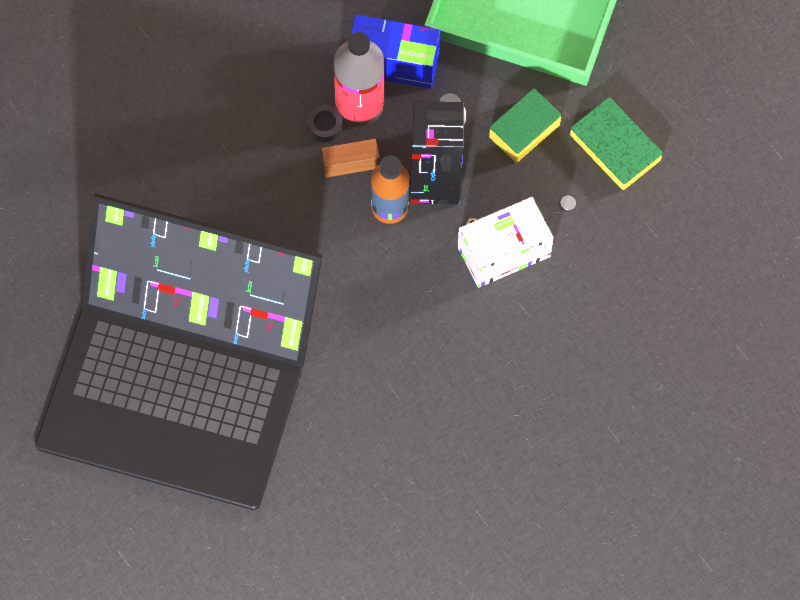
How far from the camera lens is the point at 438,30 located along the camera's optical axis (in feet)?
13.660

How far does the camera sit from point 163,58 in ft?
13.873

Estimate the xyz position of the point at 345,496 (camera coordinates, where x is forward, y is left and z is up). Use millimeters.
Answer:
(4001, 74, -267)

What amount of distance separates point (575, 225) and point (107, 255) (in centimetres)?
66.1

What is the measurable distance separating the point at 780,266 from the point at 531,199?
1.202 ft

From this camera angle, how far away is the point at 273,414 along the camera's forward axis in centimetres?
402.8

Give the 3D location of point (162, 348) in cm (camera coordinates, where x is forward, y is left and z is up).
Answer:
(406.0, 32.8, -6.7)

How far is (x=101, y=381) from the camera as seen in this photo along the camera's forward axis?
4042mm

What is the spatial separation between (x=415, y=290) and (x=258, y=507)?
38.2 centimetres

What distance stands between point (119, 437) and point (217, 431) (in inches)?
5.27

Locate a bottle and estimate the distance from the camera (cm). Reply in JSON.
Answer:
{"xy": [390, 190], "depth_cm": 404.0}

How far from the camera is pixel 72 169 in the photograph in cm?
416.7

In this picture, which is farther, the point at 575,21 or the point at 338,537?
the point at 575,21

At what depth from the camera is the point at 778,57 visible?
4.238m

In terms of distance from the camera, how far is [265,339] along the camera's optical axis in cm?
403.7

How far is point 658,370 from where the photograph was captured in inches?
160.18
